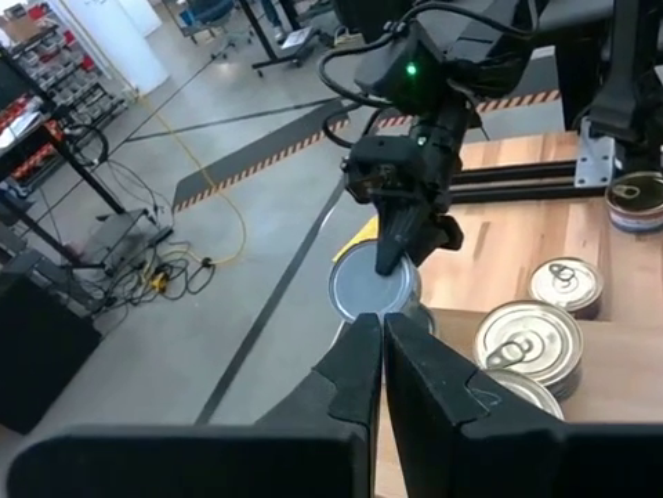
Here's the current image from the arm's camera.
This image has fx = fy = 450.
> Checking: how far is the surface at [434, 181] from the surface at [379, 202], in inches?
Around 2.1 in.
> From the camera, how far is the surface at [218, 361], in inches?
The surface at [218, 361] sits about 79.9 in away.
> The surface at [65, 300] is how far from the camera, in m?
2.660 m or so.
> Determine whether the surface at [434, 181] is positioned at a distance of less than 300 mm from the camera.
No
